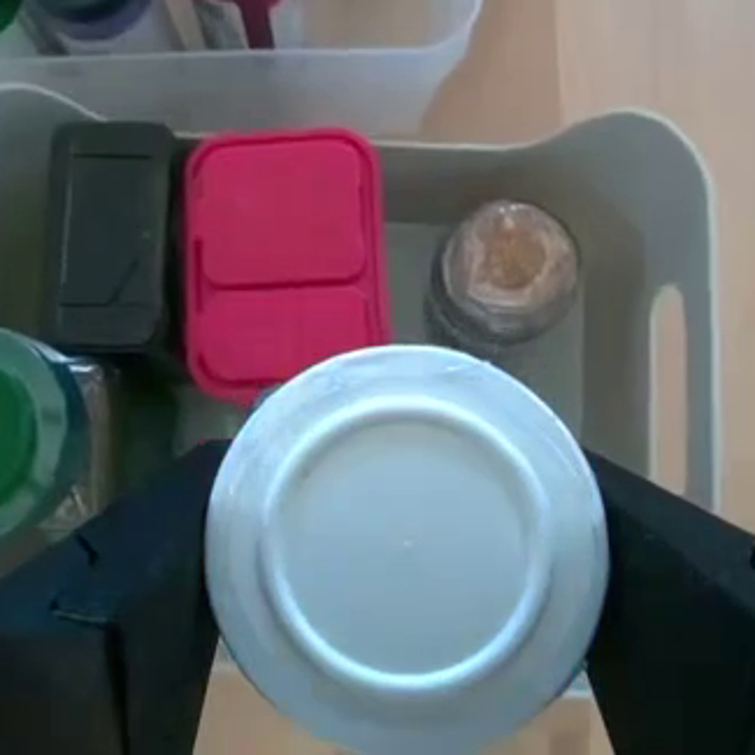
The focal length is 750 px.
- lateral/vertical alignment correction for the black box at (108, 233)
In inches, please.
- Left 2.4 in, up 0.8 in.
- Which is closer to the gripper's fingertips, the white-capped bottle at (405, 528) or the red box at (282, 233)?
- The white-capped bottle.
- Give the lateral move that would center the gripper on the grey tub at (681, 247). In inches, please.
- Right 3.2 in.
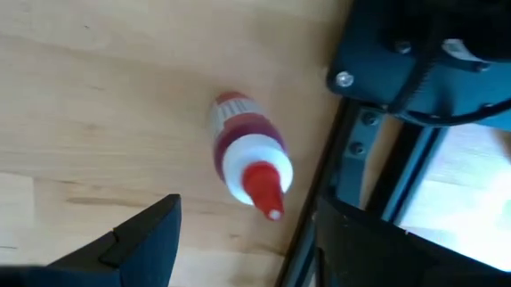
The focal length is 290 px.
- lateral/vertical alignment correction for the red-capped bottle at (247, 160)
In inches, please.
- Left 0.1 in, up 0.6 in.
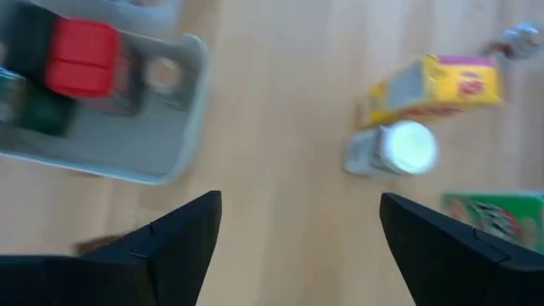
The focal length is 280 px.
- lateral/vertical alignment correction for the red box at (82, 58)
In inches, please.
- Left 6.8 in, up 2.1 in.
